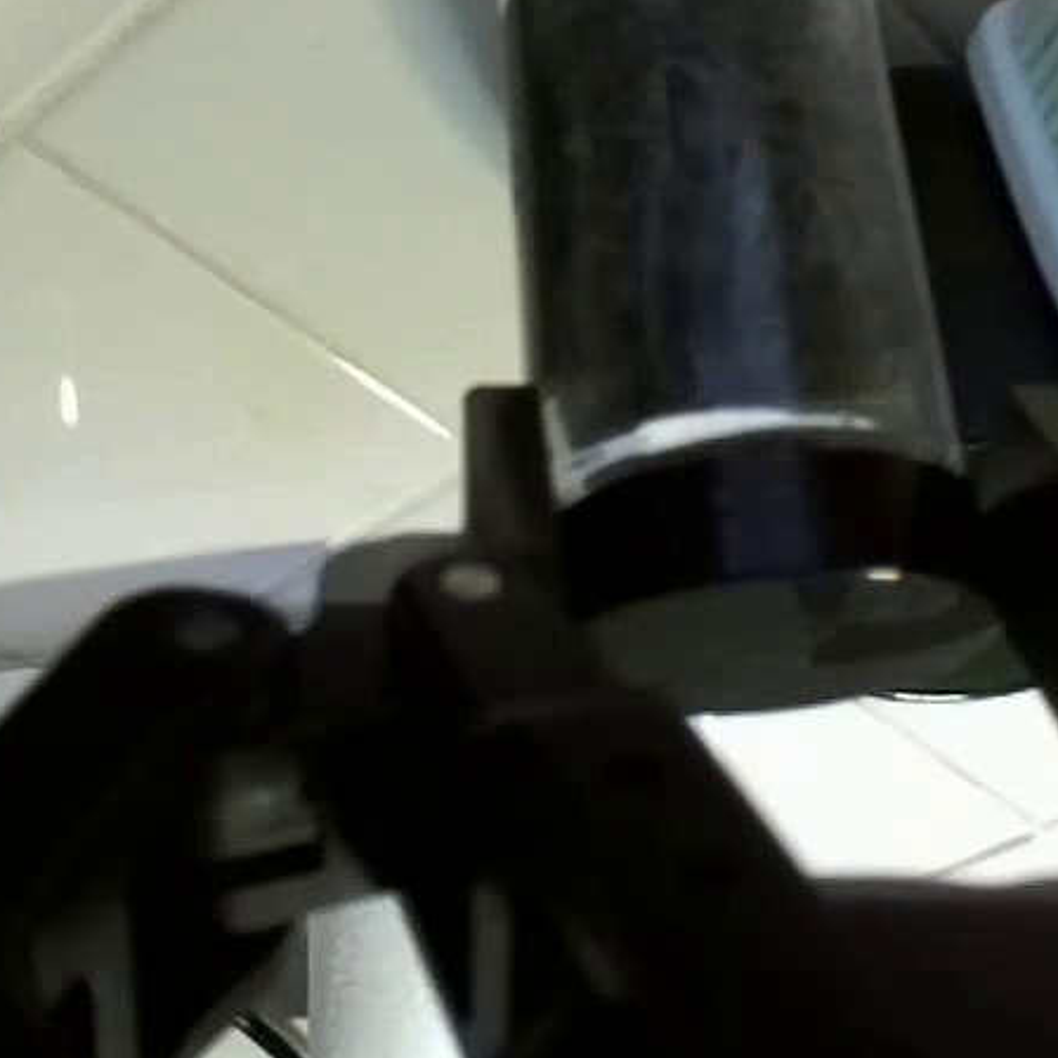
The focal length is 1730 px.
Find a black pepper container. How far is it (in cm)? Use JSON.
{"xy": [728, 294], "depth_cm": 16.9}
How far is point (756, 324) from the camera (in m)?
0.167
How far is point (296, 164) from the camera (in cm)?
37.4
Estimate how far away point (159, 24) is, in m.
0.345
